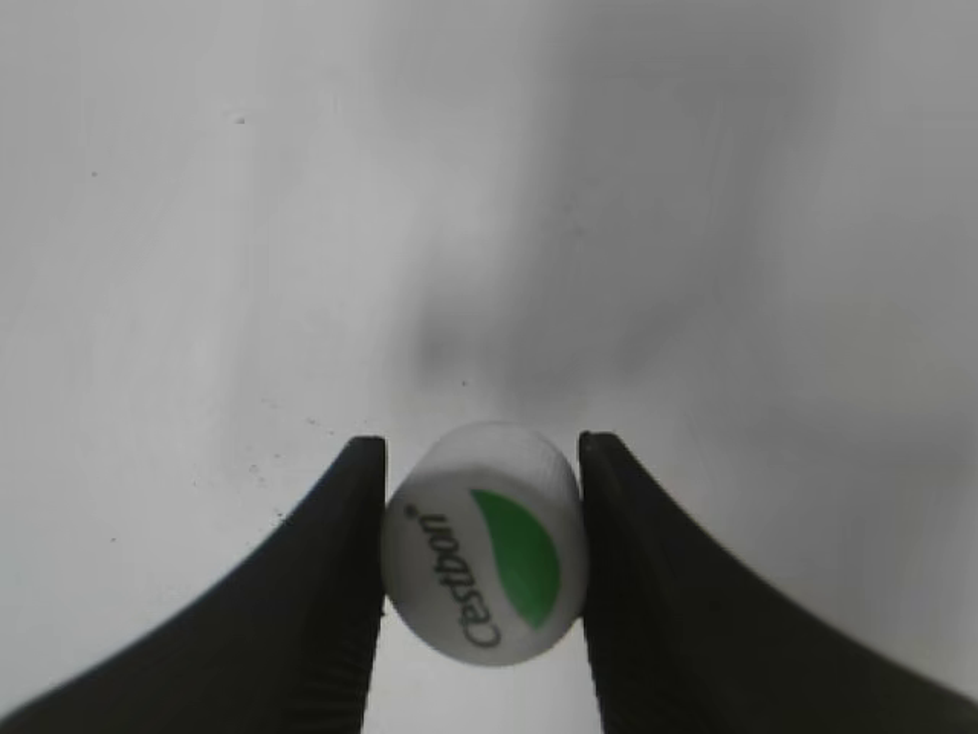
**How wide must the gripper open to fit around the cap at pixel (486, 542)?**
The cap at pixel (486, 542): about 2.9 cm.

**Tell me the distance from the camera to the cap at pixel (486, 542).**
Looks like 9.9 cm.

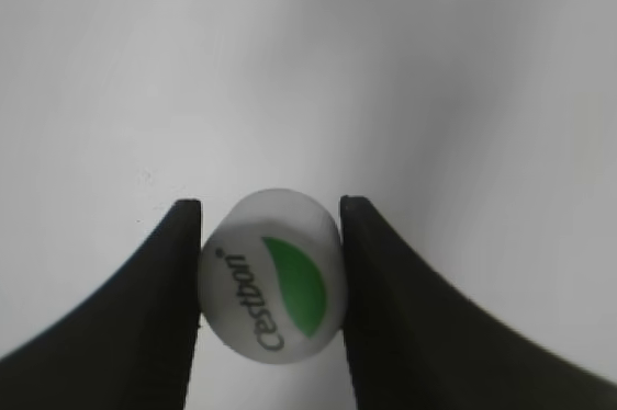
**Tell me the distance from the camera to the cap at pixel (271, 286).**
Looks like 10.3 cm.

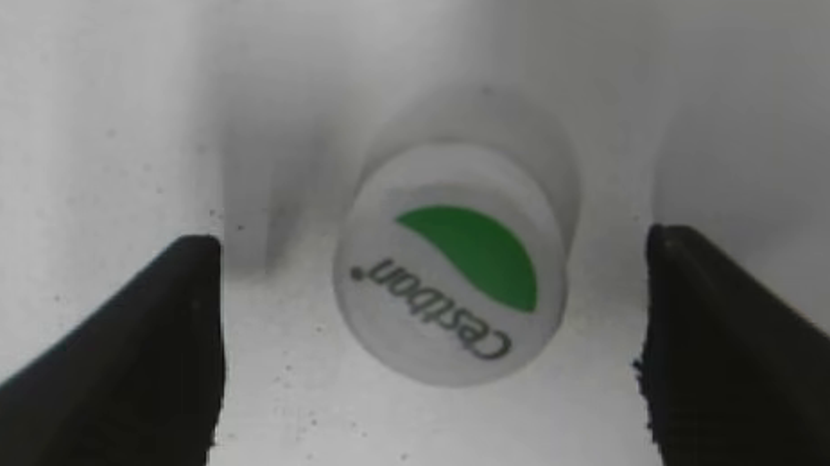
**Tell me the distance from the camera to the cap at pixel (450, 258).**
Looks like 10.9 cm.

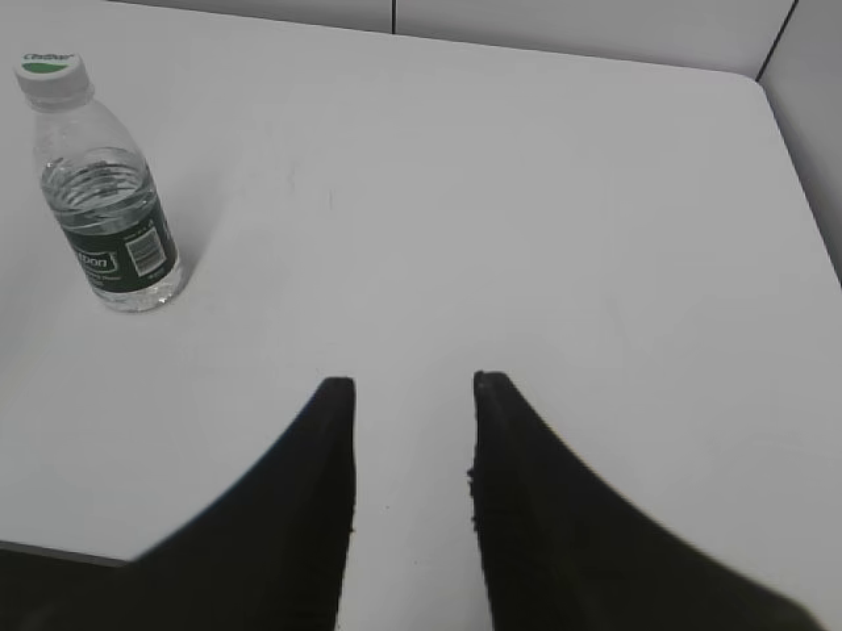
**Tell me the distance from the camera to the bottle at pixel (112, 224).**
Looks like 36.5 cm.

